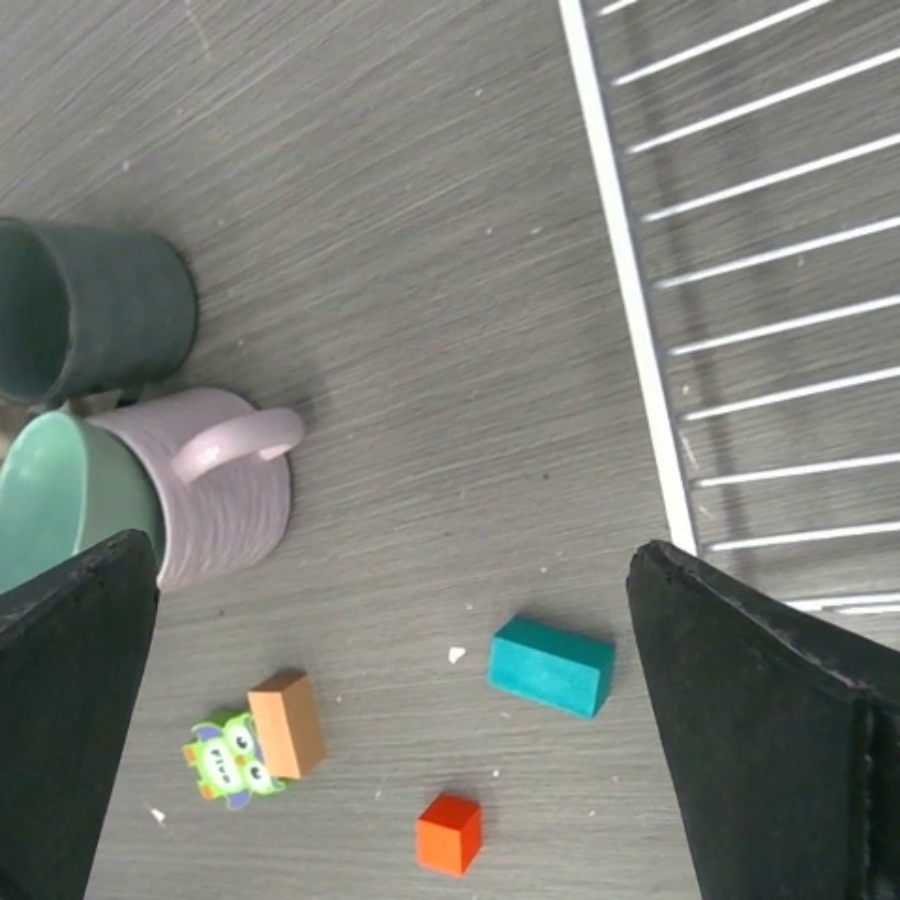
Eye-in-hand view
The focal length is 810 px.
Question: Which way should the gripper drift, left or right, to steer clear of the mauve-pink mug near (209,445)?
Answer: Right

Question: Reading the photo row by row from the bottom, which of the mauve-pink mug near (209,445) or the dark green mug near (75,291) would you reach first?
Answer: The mauve-pink mug

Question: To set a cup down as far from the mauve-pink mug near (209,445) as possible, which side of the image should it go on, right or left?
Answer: Right

